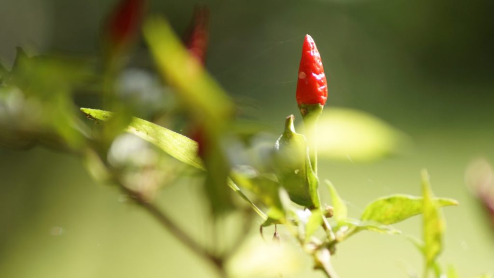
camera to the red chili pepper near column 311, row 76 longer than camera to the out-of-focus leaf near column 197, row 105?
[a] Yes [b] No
a
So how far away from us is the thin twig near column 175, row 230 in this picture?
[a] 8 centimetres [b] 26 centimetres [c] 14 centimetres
b
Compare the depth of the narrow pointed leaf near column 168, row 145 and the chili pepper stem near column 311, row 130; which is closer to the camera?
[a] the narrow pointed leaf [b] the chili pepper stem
a
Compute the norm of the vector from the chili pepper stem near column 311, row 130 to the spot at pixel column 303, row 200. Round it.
3 centimetres
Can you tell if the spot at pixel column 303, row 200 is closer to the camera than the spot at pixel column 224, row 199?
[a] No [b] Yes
a
